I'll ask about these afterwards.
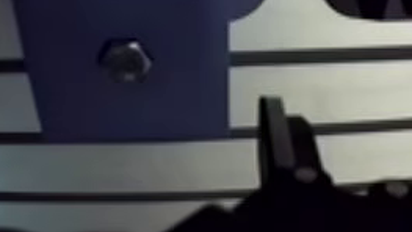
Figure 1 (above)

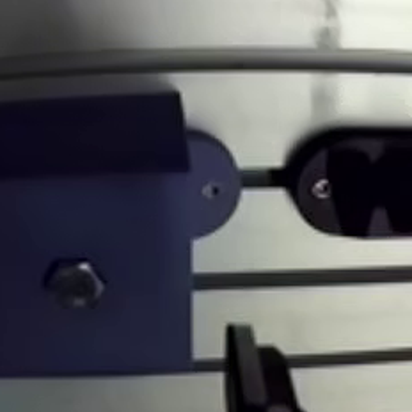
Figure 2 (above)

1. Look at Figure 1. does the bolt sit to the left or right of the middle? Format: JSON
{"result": "left"}
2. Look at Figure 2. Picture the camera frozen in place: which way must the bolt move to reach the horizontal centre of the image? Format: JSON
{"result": "right"}
